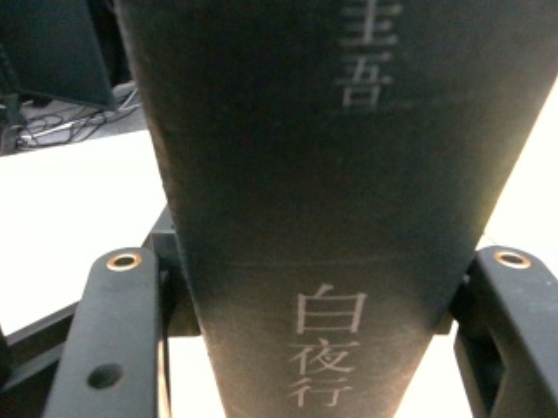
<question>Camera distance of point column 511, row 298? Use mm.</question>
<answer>63 mm</answer>
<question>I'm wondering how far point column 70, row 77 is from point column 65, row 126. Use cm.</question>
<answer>24.1 cm</answer>
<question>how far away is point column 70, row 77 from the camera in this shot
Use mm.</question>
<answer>1562 mm</answer>
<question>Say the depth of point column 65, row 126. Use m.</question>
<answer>1.695 m</answer>
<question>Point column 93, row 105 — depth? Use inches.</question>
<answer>64.2 in</answer>
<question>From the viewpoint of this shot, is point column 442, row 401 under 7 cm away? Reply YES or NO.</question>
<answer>NO</answer>
